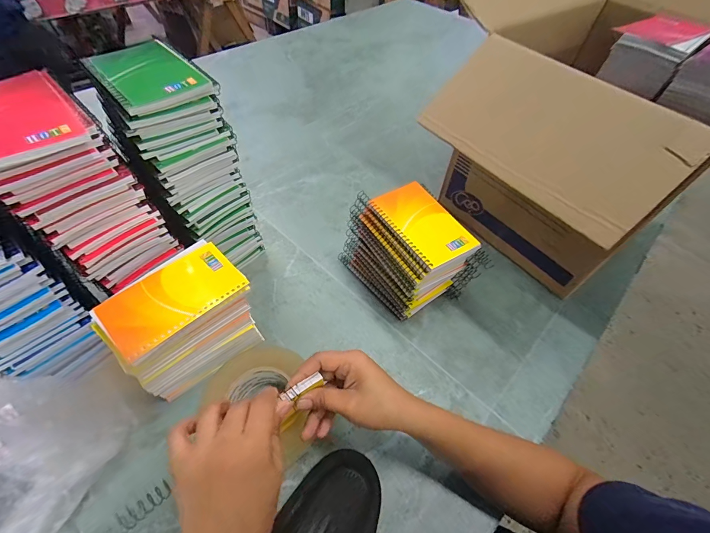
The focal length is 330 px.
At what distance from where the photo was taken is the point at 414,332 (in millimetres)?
485

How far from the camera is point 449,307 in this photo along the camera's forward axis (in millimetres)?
513

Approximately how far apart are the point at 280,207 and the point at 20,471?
465 mm

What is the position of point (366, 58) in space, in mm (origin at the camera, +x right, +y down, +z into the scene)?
(36, -654, 1035)

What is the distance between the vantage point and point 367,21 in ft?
4.294

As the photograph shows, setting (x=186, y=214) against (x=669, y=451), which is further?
(x=669, y=451)

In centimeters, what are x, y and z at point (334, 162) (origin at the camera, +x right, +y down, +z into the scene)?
(-4.4, -22.5, 72.2)

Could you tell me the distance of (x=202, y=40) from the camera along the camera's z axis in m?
2.099

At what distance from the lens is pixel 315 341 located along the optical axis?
0.475 metres

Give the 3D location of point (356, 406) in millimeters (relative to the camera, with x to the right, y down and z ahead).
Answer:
(2, 127, 307)

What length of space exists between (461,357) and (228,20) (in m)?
2.392

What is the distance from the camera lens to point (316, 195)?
0.660 meters

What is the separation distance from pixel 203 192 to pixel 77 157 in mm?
134

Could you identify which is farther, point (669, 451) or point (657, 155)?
point (669, 451)

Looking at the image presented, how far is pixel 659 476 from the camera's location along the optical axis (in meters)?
1.270

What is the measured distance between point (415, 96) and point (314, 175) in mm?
344

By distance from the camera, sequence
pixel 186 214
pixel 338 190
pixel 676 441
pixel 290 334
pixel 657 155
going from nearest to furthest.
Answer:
pixel 657 155 < pixel 186 214 < pixel 290 334 < pixel 338 190 < pixel 676 441

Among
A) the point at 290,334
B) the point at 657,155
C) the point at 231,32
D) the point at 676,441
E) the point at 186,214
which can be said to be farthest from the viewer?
the point at 231,32

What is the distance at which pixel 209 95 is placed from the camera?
341 millimetres

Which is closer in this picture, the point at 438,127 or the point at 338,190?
the point at 438,127

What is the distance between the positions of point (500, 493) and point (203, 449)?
28.8cm

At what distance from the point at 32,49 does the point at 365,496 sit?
5.271ft

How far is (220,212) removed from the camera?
0.451 m
